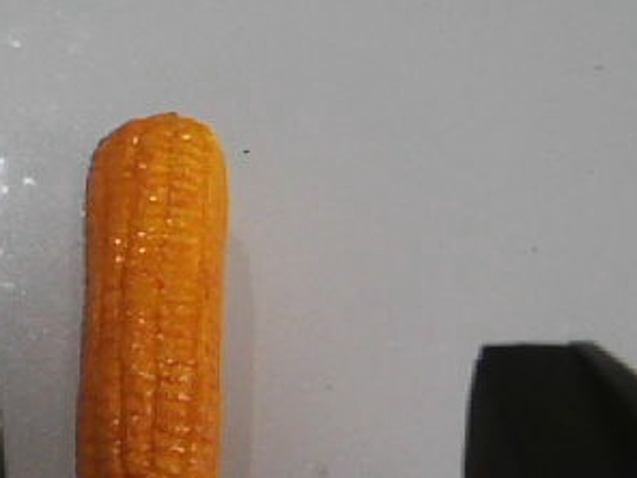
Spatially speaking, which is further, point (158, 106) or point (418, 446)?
point (158, 106)

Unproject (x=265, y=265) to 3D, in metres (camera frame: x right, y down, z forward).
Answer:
(-0.017, 0.009, 0.345)

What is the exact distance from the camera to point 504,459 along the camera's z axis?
0.106 metres

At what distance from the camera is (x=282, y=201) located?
1.172 feet

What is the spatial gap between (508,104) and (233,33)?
103 mm

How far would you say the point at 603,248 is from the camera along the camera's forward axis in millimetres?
362

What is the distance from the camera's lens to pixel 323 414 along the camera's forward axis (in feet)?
1.063

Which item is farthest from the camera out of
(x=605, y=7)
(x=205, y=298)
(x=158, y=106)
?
(x=605, y=7)

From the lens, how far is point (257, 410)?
1.057 ft

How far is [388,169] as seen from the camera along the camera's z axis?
36.8cm

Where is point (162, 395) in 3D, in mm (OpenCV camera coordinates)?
(-41, 41, 281)

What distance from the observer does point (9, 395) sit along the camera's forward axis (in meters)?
0.315

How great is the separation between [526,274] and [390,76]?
0.087 metres

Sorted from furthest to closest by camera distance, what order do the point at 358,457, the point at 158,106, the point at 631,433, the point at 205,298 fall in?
1. the point at 158,106
2. the point at 358,457
3. the point at 205,298
4. the point at 631,433

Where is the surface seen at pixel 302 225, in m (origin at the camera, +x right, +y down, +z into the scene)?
(-0.005, -0.005, 0.354)

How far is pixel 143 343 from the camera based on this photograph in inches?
11.20

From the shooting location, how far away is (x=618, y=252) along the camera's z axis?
1.187ft

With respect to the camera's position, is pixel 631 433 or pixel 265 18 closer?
pixel 631 433

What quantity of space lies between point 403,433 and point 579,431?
22.5 centimetres

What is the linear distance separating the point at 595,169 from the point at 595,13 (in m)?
0.071

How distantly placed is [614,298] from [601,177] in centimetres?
4.5

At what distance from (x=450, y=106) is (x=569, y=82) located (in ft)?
0.150

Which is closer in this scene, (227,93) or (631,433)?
(631,433)
